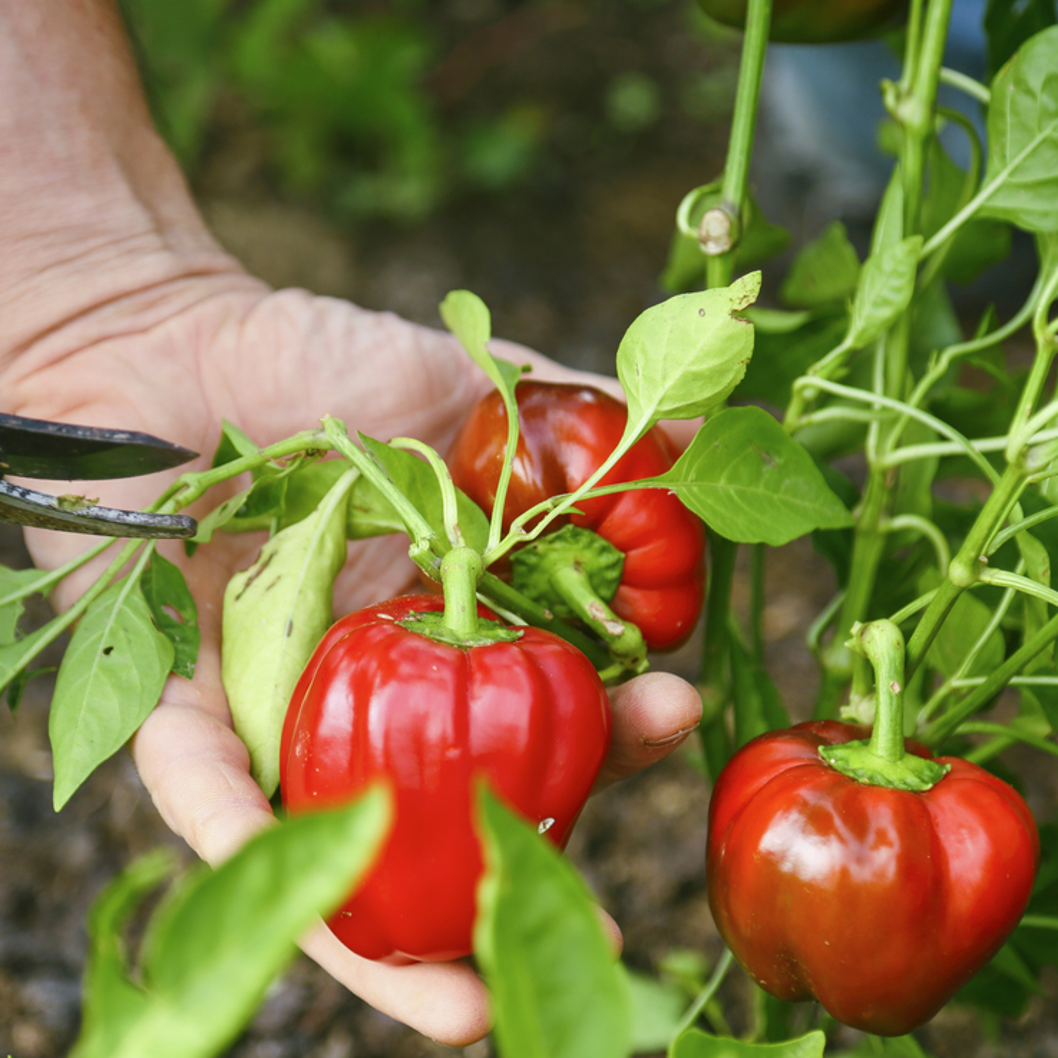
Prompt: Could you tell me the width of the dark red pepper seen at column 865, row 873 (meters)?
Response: around 0.075 meters

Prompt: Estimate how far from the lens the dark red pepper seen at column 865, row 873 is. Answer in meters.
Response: around 0.373 meters

